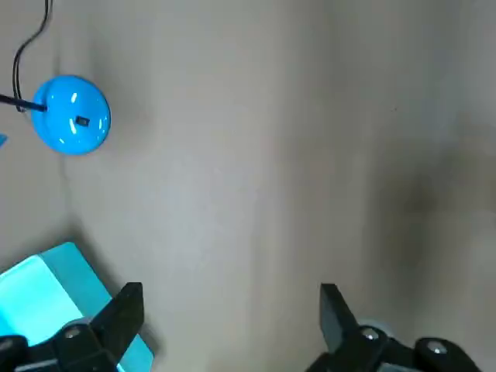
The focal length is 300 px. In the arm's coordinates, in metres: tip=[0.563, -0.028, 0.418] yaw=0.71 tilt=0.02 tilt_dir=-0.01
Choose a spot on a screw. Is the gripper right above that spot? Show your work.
Screw: at (435, 346)
Spot straight below the gripper: (244, 185)
Error right in the image ≈ 0.064 m
Error up in the image ≈ 0.013 m, after correcting for the viewing angle (in raw pixels, the point is below the landing spot)
Image right, in the arm's axes = (cos(yaw), sin(yaw)) = (cos(0.71), sin(0.71)) = (0.758, 0.652)
Image up, in the arm's axes = (-sin(yaw), cos(yaw)) = (-0.652, 0.758)
Move = error right × image right + error up × image up = 0.064 × (0.758, 0.652) + 0.013 × (-0.652, 0.758) = (0.040, 0.052) m
Goal = tip + move = (0.563, -0.028) + (0.040, 0.052) = (0.603, 0.024) m
Distance to move = √(0.040² + 0.052²) = 0.066 m
Lined up (within 0.02 m)? 0.066 ≥ 0.02, so no
